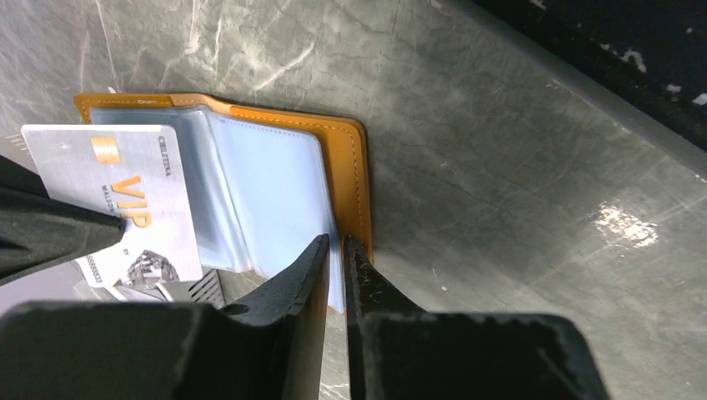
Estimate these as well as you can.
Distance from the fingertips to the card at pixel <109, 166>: 0.10 m.
